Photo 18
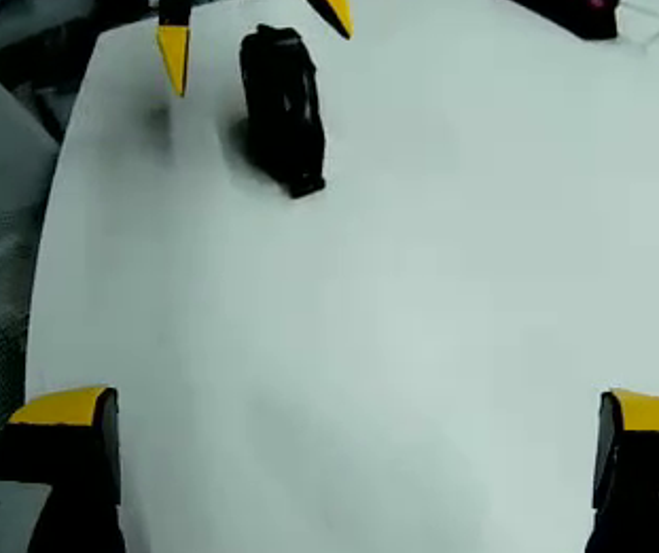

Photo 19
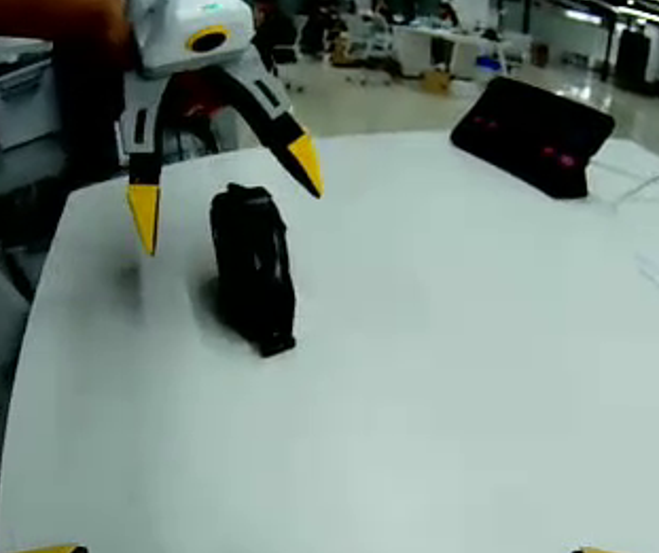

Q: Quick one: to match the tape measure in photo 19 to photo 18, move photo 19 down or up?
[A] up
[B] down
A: A
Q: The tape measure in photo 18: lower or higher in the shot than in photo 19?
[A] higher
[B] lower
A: A
